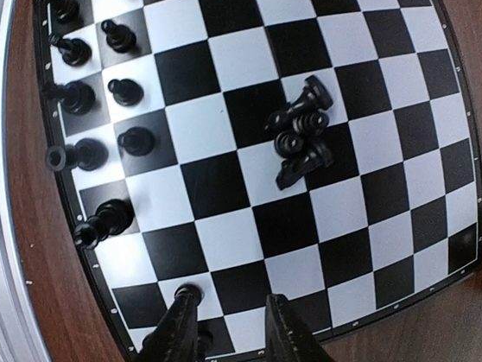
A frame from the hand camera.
If the hand keeps moving straight where it points, how far until the fingertips are level with the board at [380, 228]?
A) 29.7 cm
B) 13.6 cm
C) 64.9 cm
D) 6.2 cm
Answer: D
How far laterally do the gripper fingers have to travel to be aligned with the board?
A) right by 9.1 cm
B) left by 9.1 cm
Answer: A
